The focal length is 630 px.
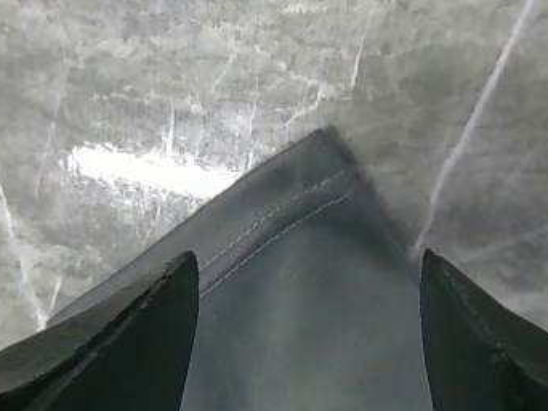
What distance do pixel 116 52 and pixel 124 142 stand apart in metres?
0.026

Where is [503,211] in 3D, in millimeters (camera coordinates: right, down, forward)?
(58, 1, 155)

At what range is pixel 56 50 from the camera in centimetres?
18.4

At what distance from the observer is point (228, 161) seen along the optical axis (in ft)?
0.582

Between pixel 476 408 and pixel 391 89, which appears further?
pixel 391 89

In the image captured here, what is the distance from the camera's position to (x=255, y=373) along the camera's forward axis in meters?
0.199

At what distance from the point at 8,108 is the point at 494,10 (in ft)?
0.470

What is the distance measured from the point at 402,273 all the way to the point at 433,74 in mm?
55

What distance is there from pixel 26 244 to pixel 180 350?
4.02 inches

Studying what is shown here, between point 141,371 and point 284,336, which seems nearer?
point 141,371

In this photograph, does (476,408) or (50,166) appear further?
(50,166)

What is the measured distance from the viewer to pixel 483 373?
0.083m

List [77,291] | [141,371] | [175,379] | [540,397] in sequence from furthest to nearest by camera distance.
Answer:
[77,291]
[175,379]
[141,371]
[540,397]

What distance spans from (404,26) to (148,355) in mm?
94

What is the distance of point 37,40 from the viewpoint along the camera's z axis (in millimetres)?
185

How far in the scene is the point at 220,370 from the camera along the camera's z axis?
0.204 m

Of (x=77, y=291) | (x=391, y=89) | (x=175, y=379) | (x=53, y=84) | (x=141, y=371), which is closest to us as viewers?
(x=141, y=371)

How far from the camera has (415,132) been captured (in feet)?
0.512

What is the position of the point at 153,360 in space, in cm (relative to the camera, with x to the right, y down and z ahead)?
(-2.1, 2.7, 11.5)

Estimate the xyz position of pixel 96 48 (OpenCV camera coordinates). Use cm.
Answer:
(-4.9, -4.4, 17.9)

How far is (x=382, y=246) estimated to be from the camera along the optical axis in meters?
0.170

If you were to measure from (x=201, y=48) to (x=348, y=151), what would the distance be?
4.8 centimetres

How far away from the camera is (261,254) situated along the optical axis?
0.603 feet
